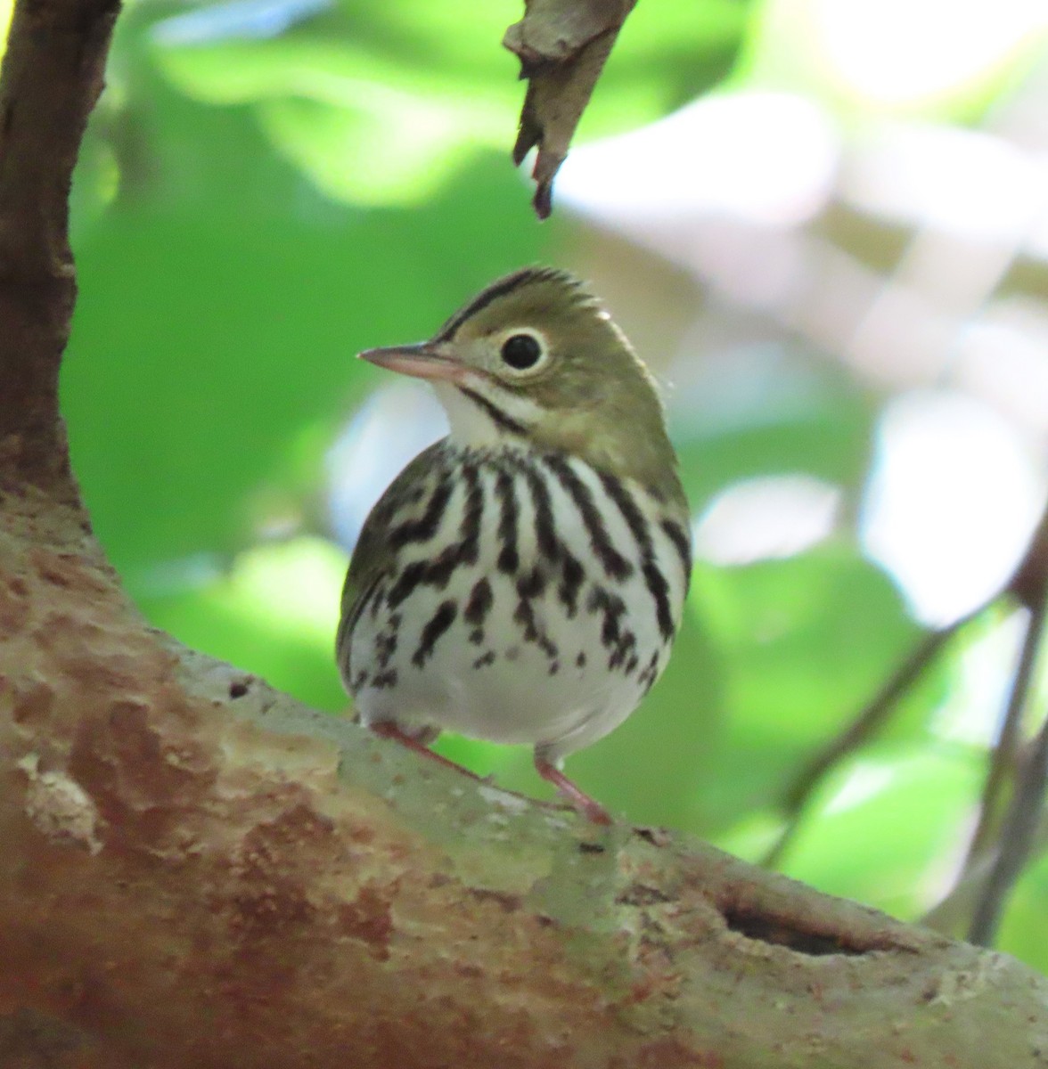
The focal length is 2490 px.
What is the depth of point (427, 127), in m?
0.378
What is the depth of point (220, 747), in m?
0.278
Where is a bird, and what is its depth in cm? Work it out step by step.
Position in the image: (519, 535)
Endpoints: (455, 766), (562, 271)
Apparent size = √((562 - 455)² + (766 - 271)²) = 506 px
Real size ≈ 7.8 cm
Distance = focal length · real size / apparent size = 2490 · 7.8 / 506 = 38.4 cm
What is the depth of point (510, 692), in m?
0.372
